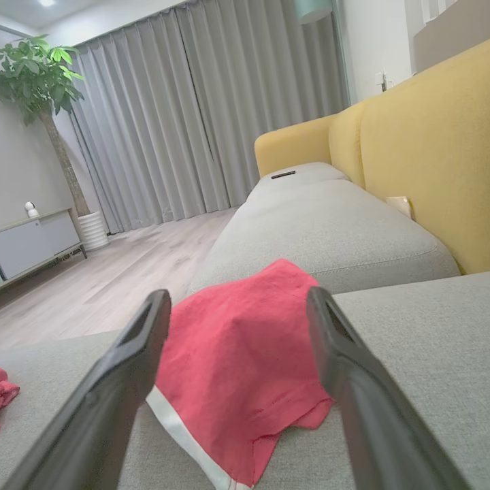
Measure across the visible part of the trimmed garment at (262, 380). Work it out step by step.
Physical size ≈ 13.0 cm
Edges: (190, 296), (302, 427)
Size in the image = √((302 - 190)² + (427 - 296)²) = 172 px
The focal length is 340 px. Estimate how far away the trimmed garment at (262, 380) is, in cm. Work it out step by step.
Depth = focal length · physical size / size in the image = 340 · 13.0 / 172 = 25.7 cm
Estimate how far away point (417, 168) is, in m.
0.823
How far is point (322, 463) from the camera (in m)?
0.224
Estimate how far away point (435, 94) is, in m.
0.687
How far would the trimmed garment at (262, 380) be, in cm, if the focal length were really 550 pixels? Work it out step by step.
Depth = focal length · physical size / size in the image = 550 · 13.0 / 172 = 41.6 cm
